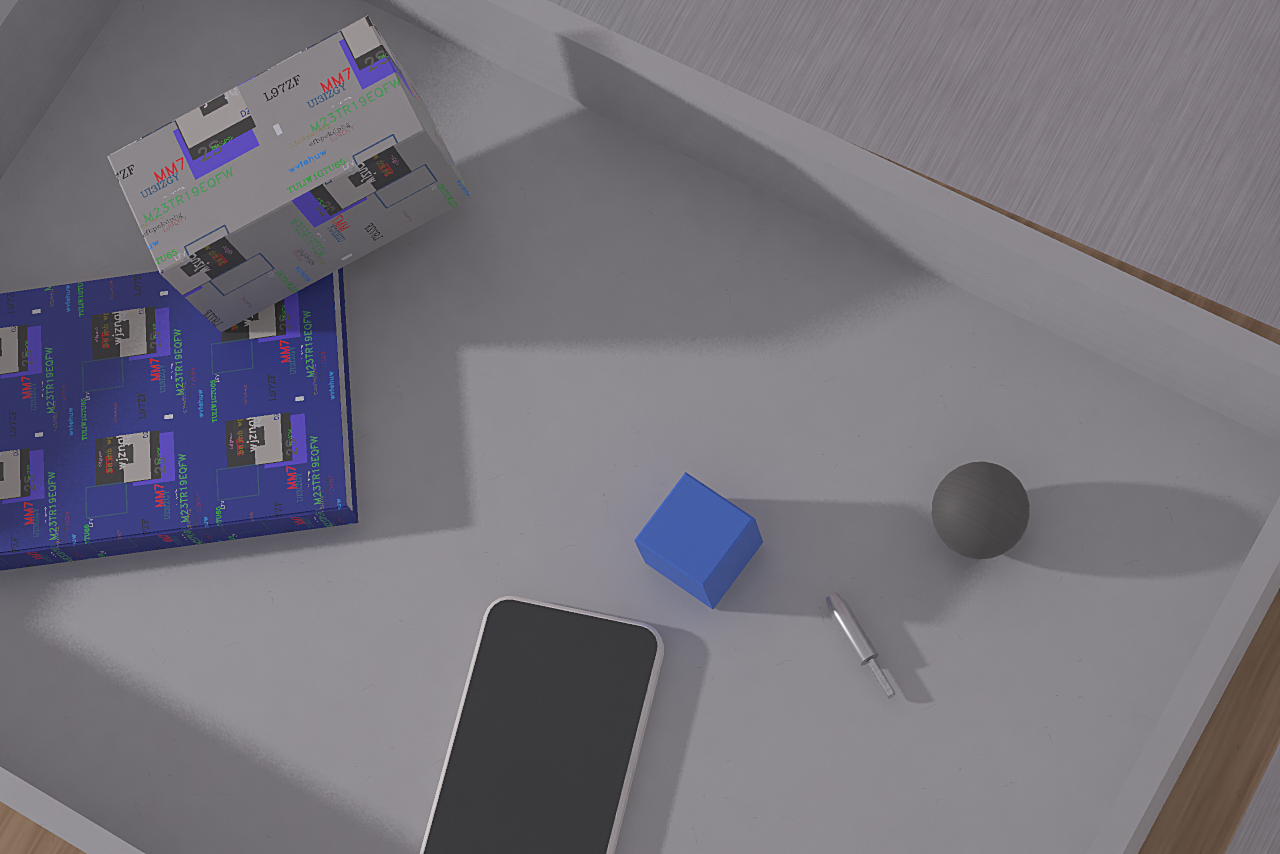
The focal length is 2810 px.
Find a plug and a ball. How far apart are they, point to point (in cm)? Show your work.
Plug: pixel (857, 639), depth ~ 114.8 cm
Ball: pixel (980, 510), depth ~ 112.7 cm
Gap across the image ~ 7.1 cm
Depth gap = 114.8 - 112.7 = 2.1 cm
Total distance = sqrt(gap across the image**2 + depth gap**2) = sqrt(7.1**2 + 2.1**2) = 7.4 cm
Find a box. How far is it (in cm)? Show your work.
Pixel: (289, 176)
Opposite edges: (150, 251), (424, 103)
Span in pixels = sqrt((424 - 150)**2 + (251 - 103)**2) = 311 px
Physical span ~ 12.8 cm
Depth = focal length * physical span / span in pixels = 2810 * 12.8 / 311 = 115.7 cm
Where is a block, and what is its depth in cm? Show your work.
Pixel: (699, 540)
Opposite edges: (657, 509), (741, 571)
Span in pixels = sqrt((741 - 657)**2 + (571 - 509)**2) = 104 px
Physical span ~ 4.5 cm
Depth = focal length * physical span / span in pixels = 2810 * 4.5 / 104 = 121.6 cm
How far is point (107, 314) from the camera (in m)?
1.230
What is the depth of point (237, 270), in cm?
117.6
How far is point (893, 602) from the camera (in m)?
1.160
